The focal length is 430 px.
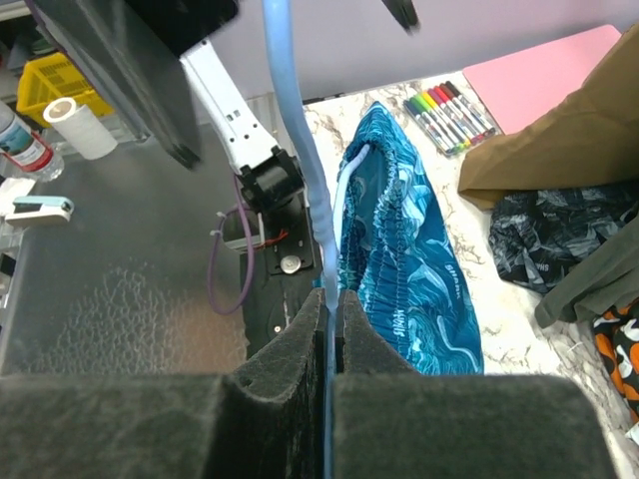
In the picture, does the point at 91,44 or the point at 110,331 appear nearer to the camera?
the point at 91,44

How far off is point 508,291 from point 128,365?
53.7cm

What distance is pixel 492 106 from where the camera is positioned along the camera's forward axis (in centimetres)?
73.0

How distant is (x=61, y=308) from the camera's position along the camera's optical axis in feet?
2.274

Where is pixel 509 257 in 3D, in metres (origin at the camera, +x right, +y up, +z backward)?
(0.261, -0.025, -0.574)

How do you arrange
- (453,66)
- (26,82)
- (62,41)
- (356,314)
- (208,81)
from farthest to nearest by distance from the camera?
1. (26,82)
2. (453,66)
3. (62,41)
4. (208,81)
5. (356,314)

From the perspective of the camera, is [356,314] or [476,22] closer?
[356,314]

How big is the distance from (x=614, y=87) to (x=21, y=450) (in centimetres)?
48.1

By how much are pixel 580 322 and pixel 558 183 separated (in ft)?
0.589

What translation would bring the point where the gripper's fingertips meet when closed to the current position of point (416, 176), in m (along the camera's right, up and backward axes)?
(0.048, 0.055, -0.092)

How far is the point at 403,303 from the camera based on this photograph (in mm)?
231

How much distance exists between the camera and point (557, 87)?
0.726 metres

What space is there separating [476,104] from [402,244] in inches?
23.67

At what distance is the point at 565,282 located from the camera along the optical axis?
47.8 centimetres

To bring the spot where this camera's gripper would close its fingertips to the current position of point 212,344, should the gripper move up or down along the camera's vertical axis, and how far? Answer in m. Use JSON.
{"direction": "down", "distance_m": 0.127}

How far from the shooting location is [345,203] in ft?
0.745

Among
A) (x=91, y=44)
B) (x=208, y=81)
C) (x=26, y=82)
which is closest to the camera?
(x=91, y=44)

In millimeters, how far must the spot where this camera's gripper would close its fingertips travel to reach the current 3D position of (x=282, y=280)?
500

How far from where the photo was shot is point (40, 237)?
30.42 inches

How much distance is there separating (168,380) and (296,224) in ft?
2.106

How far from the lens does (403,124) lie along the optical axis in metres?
0.753

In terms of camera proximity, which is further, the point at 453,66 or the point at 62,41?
the point at 453,66

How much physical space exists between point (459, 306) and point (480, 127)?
534 mm

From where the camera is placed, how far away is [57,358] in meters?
0.651

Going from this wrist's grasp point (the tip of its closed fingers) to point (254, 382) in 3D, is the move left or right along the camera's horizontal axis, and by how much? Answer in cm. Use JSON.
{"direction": "left", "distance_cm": 1.8}

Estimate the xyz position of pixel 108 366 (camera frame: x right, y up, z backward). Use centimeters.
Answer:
(-29.5, -17.9, -62.9)

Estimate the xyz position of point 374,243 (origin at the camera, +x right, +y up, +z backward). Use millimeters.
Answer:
(30, -2, -228)
